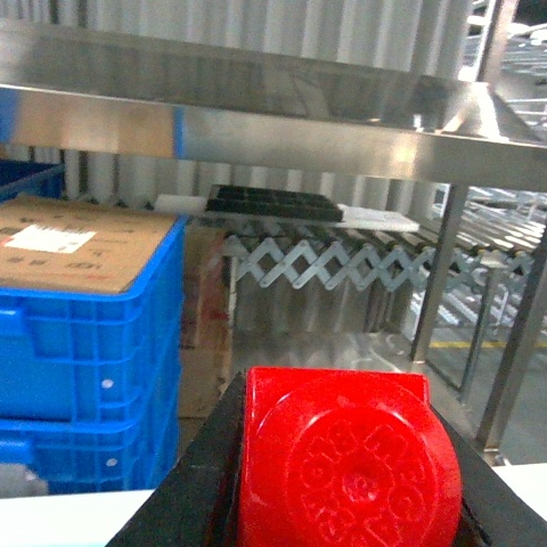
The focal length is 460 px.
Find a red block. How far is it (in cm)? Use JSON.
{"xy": [350, 462], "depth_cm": 6.3}
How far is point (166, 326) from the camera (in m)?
0.72
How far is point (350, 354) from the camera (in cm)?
137.3
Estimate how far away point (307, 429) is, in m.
0.07
